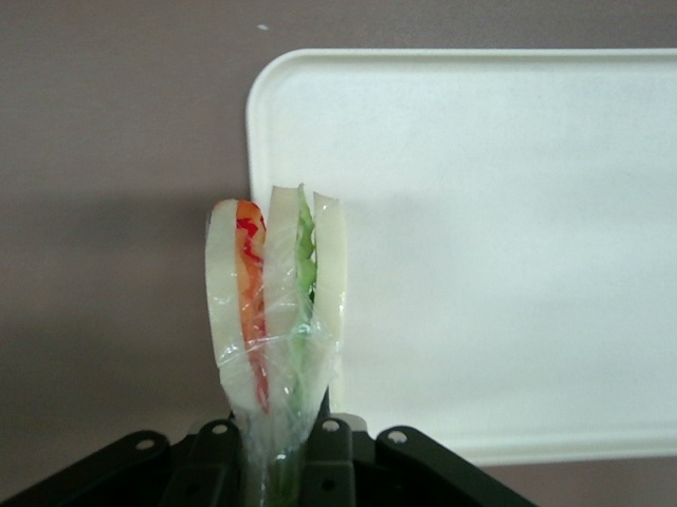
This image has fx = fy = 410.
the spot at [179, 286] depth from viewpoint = 25.5 centimetres
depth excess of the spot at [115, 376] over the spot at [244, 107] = 3.7 centimetres
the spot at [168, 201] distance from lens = 24.2 centimetres
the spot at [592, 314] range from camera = 27.6 centimetres
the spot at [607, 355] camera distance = 28.4 centimetres
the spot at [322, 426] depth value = 11.8 centimetres
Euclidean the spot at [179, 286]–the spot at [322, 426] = 17.0 centimetres
